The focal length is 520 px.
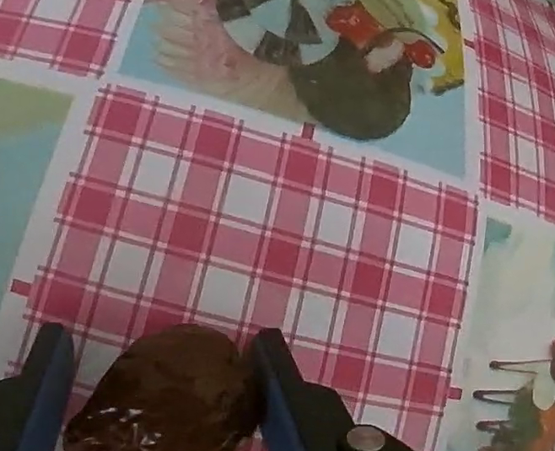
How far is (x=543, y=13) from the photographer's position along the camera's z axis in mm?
217

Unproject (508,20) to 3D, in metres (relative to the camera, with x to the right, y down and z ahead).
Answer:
(0.106, -0.086, 0.200)

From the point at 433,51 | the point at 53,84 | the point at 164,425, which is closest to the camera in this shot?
the point at 164,425

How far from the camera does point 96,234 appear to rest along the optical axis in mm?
128

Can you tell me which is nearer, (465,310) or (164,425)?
(164,425)

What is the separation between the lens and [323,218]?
147 millimetres

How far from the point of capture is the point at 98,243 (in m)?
0.128

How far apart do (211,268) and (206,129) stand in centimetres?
4.0

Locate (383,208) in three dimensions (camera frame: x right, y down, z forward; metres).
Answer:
(0.032, -0.005, 0.153)

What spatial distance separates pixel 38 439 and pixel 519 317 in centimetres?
14.9

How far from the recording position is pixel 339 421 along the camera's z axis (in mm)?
82

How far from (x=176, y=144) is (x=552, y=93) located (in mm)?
159

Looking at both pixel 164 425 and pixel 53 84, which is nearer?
pixel 164 425

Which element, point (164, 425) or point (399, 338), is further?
point (399, 338)

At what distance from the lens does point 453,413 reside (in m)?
0.146

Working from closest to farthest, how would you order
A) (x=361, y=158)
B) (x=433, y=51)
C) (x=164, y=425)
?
(x=164, y=425), (x=361, y=158), (x=433, y=51)

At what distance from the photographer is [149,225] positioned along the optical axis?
0.436 ft

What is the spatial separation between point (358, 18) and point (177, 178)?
3.49 inches

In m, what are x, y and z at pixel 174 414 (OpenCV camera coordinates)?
(-0.018, 0.035, 0.091)

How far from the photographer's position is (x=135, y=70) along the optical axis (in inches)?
5.60

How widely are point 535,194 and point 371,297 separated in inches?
3.11

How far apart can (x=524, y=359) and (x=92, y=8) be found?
7.11 inches

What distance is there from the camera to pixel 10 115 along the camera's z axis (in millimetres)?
129
